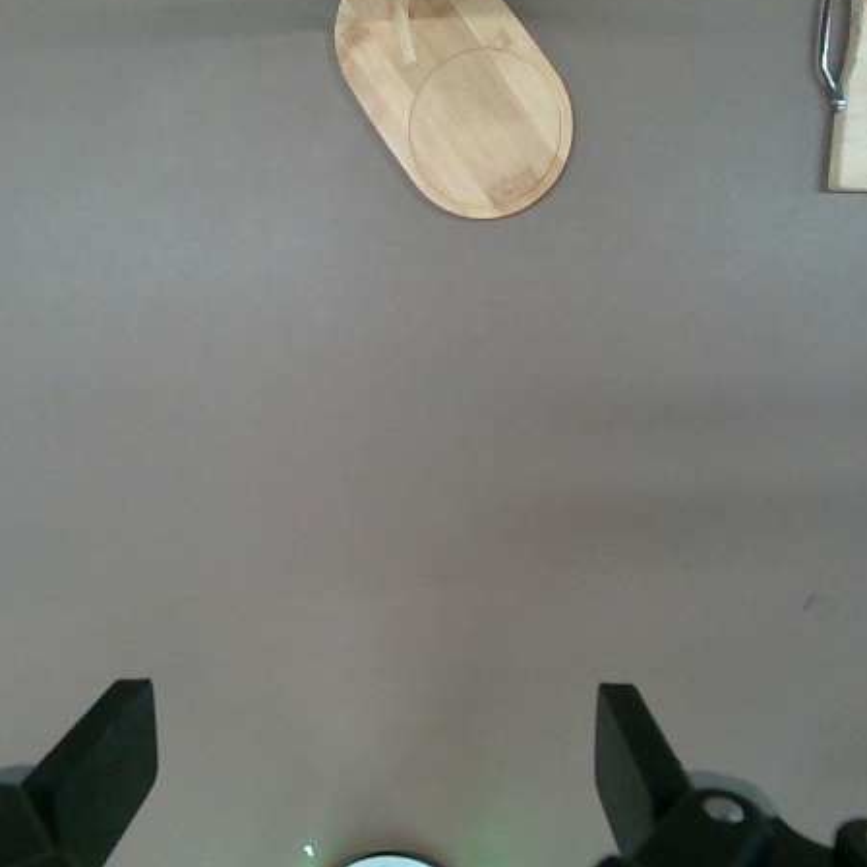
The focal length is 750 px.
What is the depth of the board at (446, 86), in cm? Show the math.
True size: about 13.4 cm
Edges: (380, 133), (524, 32)
Size in pixels = sqrt((524 - 380)^2 + (133 - 32)^2) = 176 px
Distance from the camera = focal length * true size / size in pixels = 750 * 13.4 / 176 = 57.1 cm
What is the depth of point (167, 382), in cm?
63.8
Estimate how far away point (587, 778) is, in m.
0.701
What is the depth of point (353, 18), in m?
0.573
